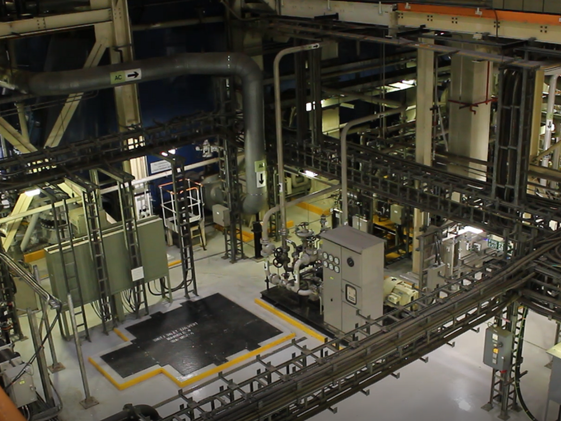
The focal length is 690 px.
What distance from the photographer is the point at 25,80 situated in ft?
43.7

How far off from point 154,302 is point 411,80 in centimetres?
910

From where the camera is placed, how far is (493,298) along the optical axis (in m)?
10.1

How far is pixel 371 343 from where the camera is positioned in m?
8.84

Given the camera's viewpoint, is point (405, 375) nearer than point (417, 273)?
Yes

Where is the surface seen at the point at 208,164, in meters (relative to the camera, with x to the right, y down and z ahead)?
(-1.88, -1.20, 17.97)

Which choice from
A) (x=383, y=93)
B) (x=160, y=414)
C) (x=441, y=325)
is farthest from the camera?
(x=383, y=93)

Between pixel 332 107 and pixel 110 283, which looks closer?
pixel 110 283

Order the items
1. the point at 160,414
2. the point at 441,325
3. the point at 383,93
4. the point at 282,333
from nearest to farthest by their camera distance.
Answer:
1. the point at 441,325
2. the point at 160,414
3. the point at 282,333
4. the point at 383,93

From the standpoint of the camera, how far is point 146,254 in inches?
573

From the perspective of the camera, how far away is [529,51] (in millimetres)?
10948

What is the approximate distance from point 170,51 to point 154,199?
377 cm

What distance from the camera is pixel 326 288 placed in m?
13.4

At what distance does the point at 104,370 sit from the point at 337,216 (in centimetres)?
690

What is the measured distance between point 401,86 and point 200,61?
5.95 m

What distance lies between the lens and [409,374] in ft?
41.5

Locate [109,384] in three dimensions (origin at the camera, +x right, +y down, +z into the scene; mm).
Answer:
(-3133, 3187, 12644)

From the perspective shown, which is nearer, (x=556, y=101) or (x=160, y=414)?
(x=160, y=414)

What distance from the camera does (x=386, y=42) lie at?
507 inches

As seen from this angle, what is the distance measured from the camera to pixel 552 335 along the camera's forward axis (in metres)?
13.6

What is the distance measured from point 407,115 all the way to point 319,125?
4.78m

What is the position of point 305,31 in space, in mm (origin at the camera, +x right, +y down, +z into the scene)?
(522, -3754, 14540)

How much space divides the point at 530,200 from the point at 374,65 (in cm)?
794
